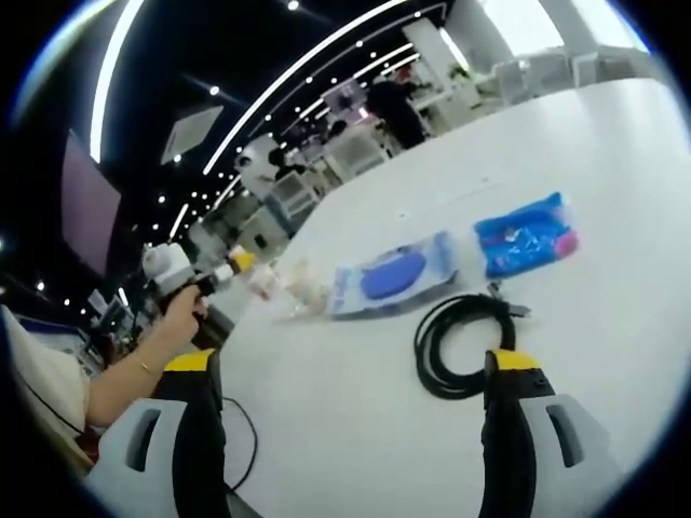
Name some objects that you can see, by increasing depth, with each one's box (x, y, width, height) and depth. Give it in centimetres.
1. coiled black cable: [414, 295, 115, 104]; 17.6 cm
2. blue plastic packet: [474, 192, 105, 86]; 20.5 cm
3. blue white wipes pack: [326, 231, 133, 85]; 32.6 cm
4. clear plastic bag: [247, 260, 82, 57]; 39.3 cm
5. white chair: [325, 125, 64, 57]; 243.4 cm
6. white chair: [271, 172, 49, 55]; 286.7 cm

